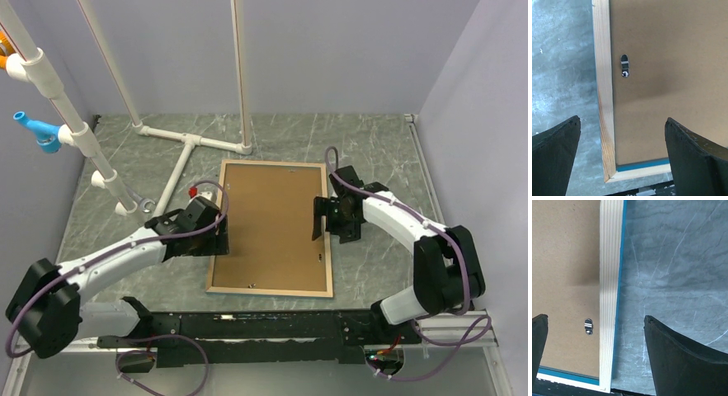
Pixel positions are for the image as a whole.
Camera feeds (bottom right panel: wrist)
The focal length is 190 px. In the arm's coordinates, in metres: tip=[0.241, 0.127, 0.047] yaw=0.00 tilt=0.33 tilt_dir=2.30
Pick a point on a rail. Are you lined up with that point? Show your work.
Rail: pixel (609, 256)
Spot straight below the gripper: (603, 298)
Gap right in the image ≈ 0.005 m
Gap up in the image ≈ 0.040 m
Image right, in the arm's axes = (cos(yaw), sin(yaw)) = (cos(0.00), sin(0.00)) = (1.000, 0.000)
Image up, in the arm's axes = (-sin(yaw), cos(yaw)) = (0.000, 1.000)
Move = gap right · image right + gap up · image up = 0.005 · (1.000, 0.000) + 0.040 · (0.000, 1.000) = (0.005, 0.040) m
Target = tip + move = (0.241, 0.127) + (0.005, 0.040) = (0.246, 0.167) m
Length of the move = √(0.005² + 0.040²) = 0.040 m
Lined up (within 0.02 m)? 0.040 ≥ 0.02, so no
